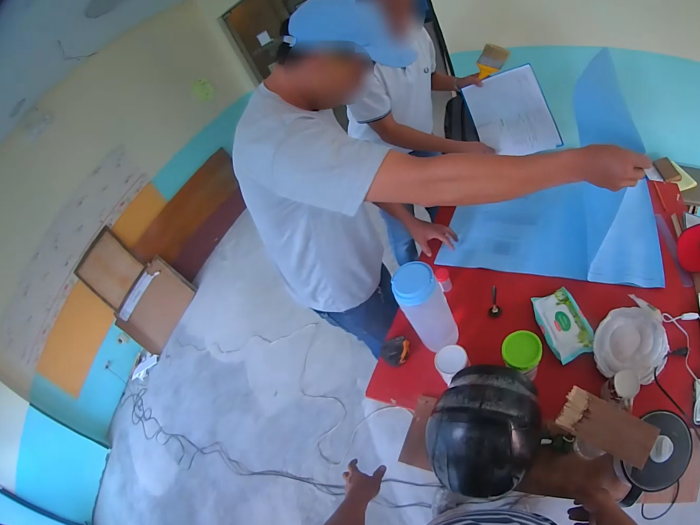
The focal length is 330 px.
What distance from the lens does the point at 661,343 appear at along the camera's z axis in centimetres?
48.2

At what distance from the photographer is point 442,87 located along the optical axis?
106.1 cm

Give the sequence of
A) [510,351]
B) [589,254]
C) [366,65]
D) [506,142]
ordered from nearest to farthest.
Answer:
[366,65] → [510,351] → [589,254] → [506,142]

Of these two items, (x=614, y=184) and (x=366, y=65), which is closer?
(x=614, y=184)

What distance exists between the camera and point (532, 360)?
57.7 cm

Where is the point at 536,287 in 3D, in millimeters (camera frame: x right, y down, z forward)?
(504, 64, 782)

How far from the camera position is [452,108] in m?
1.525

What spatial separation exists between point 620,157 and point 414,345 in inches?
27.37

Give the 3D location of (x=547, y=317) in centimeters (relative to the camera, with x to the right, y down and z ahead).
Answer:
(49.9, 13.6, 70.9)

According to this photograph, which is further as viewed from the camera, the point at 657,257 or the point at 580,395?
the point at 657,257

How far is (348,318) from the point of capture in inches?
38.96

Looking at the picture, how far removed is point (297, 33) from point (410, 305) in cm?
61.9

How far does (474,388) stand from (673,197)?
3.545 feet

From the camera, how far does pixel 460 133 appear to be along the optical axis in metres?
1.520

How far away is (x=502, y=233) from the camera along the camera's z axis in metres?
0.993

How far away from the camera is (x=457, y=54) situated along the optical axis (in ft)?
4.382

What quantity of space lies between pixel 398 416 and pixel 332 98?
4.531ft

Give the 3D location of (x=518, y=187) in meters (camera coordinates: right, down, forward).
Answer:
(0.257, -0.123, 0.449)

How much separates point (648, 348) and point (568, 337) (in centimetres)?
22.1

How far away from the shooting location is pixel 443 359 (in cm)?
71.3

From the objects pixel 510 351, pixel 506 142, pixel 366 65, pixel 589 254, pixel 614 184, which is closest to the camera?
pixel 614 184

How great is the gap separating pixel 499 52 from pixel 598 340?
940 millimetres
